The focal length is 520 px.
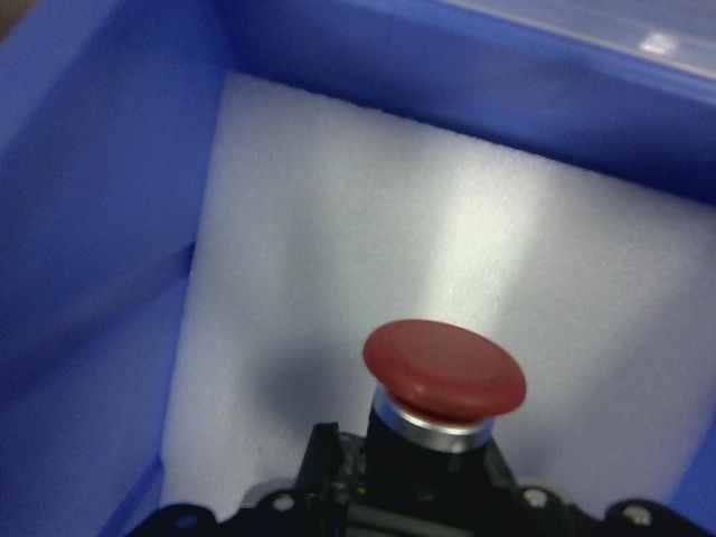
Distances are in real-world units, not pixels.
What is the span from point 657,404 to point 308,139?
5.53 inches

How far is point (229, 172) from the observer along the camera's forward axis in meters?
0.158

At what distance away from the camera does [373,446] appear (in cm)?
13.1

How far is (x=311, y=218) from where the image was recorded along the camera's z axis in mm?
161

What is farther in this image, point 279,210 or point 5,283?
point 279,210

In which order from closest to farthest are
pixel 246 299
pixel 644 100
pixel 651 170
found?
pixel 644 100 < pixel 651 170 < pixel 246 299

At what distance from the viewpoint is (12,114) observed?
0.077 metres

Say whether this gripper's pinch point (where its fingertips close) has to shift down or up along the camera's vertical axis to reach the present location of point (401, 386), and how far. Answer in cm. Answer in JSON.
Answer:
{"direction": "up", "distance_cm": 2.9}

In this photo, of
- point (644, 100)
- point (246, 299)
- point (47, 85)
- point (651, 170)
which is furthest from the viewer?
point (246, 299)

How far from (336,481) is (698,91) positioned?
0.119 metres

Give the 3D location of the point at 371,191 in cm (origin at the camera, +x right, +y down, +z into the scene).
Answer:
(0.4, -2.3, 15.8)

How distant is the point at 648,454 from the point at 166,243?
168 millimetres

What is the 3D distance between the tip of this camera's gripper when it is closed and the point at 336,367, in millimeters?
34

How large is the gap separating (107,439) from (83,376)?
0.032 m

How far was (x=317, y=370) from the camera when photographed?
174 millimetres

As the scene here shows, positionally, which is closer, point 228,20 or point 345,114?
point 228,20

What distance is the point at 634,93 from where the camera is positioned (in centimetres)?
11.5

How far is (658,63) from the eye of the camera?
109 millimetres

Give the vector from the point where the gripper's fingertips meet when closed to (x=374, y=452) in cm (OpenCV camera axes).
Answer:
(-0.8, -1.1, -2.9)

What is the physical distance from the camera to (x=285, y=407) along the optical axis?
17.8cm

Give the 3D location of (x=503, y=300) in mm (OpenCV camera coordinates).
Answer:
(45, 10, 164)

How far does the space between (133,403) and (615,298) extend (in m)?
0.149

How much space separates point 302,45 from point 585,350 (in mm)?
125

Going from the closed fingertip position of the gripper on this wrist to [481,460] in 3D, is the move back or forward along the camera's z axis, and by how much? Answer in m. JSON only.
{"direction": "back", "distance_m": 0.030}

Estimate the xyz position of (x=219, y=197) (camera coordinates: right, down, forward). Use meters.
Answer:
(-0.043, -0.022, 0.160)

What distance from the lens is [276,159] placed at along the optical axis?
0.514 ft

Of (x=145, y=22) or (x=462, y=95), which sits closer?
(x=145, y=22)
